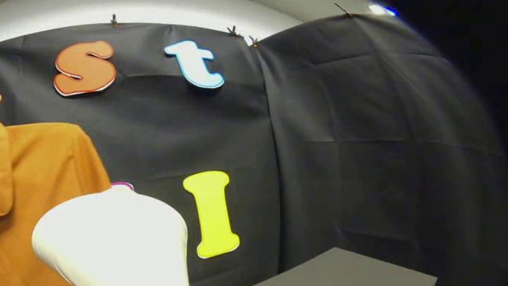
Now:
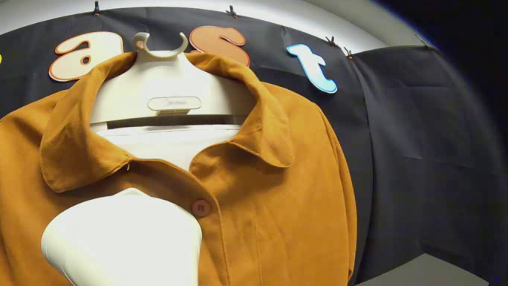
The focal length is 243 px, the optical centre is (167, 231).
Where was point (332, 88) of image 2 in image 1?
[217, 82]
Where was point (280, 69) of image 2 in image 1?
[151, 74]
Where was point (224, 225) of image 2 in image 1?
out of view
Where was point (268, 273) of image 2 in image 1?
out of view
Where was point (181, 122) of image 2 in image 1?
out of view
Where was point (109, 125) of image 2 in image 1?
out of view
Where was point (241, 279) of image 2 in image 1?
out of view
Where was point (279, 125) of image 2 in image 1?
out of view
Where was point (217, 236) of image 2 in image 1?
out of view
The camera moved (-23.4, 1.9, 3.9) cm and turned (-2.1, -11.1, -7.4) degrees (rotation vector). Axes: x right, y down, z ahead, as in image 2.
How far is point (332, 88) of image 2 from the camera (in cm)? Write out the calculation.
In image 1: (217, 82)
Lens distortion: too large to triangulate
Estimated depth ≈ 60.1 cm
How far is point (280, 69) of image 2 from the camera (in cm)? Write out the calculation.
In image 1: (151, 74)
Lens distortion: too large to triangulate
Estimated depth ≈ 58.1 cm
